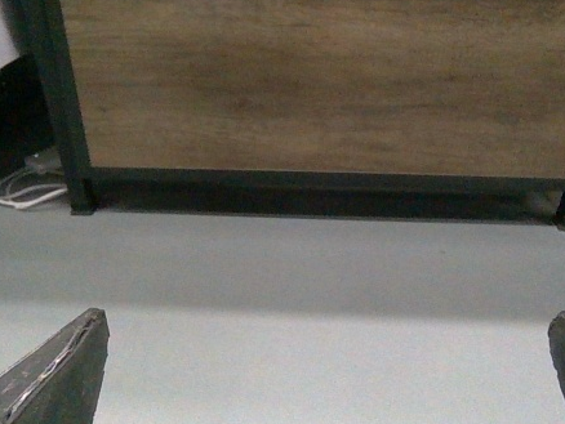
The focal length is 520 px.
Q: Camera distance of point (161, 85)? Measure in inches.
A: 38.6 in
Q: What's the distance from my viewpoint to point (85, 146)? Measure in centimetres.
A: 106.7 cm
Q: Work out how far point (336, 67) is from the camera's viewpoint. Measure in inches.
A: 36.8 in
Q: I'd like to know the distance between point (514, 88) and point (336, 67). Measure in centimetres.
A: 32.6 cm
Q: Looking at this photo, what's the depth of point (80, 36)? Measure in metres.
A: 0.945 m
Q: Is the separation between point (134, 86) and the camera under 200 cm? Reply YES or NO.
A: YES
